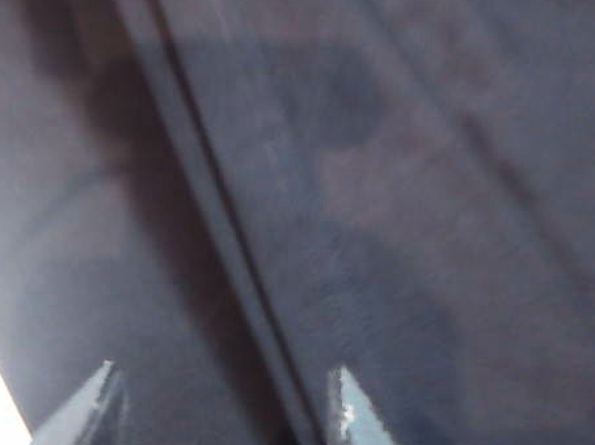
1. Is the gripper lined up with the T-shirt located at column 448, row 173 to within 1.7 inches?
Nope
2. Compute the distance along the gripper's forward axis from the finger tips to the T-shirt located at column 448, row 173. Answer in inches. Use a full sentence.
Looking down the gripper's axis, the fingertips are behind the T-shirt located at column 448, row 173 by 3.7 inches.
